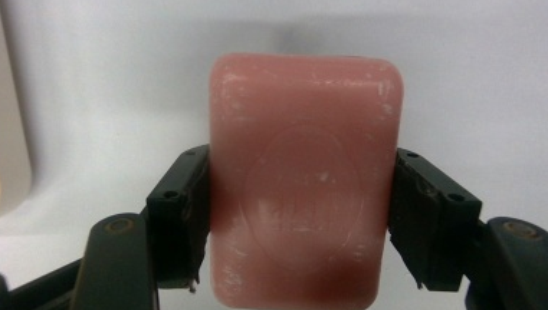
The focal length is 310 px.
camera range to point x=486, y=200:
6 inches
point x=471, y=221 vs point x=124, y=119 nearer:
point x=471, y=221
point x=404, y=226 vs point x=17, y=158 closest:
point x=404, y=226
